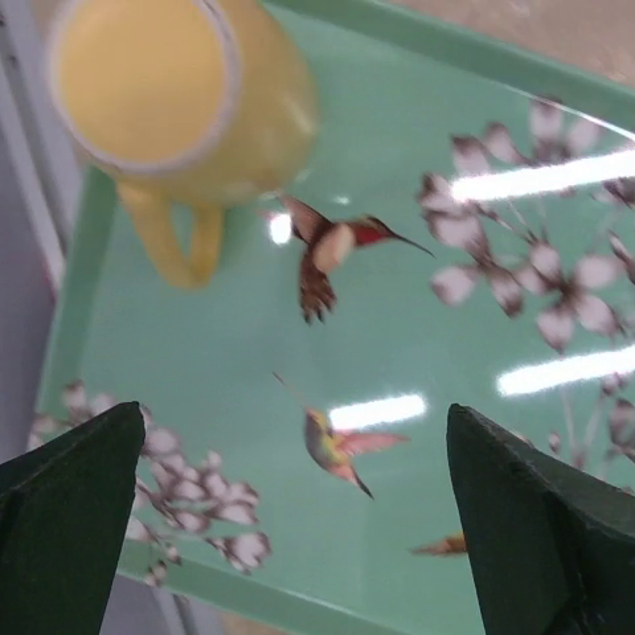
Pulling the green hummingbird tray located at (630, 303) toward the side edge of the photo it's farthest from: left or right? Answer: left
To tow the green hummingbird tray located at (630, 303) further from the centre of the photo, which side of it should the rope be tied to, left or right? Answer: right
